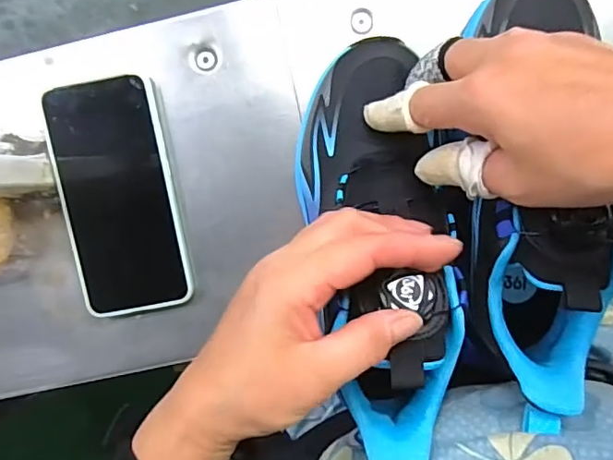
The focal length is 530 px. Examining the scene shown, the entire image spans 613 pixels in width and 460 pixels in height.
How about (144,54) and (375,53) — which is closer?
(375,53)

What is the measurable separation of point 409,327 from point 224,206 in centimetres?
17.9

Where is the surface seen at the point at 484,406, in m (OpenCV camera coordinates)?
(0.099, 0.098, 0.297)

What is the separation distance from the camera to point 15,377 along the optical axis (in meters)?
0.391

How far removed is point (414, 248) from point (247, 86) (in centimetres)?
18.9

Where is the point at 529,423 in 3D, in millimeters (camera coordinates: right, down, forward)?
(113, 98, 272)

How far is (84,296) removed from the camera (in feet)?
1.217

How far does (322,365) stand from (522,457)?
109 millimetres

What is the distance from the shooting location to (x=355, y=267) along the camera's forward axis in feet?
0.766

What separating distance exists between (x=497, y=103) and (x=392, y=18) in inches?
6.54

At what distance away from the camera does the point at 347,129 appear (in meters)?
0.310

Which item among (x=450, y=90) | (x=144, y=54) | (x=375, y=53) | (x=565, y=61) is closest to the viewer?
(x=565, y=61)

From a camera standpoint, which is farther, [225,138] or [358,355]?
[225,138]

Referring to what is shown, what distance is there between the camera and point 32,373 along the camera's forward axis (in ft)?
1.282

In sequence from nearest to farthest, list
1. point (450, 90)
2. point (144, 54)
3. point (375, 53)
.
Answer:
1. point (450, 90)
2. point (375, 53)
3. point (144, 54)

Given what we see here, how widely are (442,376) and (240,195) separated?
18.1 cm

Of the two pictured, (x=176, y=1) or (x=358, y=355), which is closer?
(x=358, y=355)

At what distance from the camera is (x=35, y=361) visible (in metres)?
0.389

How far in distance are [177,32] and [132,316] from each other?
8.01 inches

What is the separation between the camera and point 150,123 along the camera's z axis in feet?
1.170

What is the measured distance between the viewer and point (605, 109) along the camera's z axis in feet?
0.629

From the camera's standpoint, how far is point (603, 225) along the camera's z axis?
9.79 inches

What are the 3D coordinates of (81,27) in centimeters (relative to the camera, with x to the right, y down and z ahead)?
(-16.3, -14.7, 37.9)
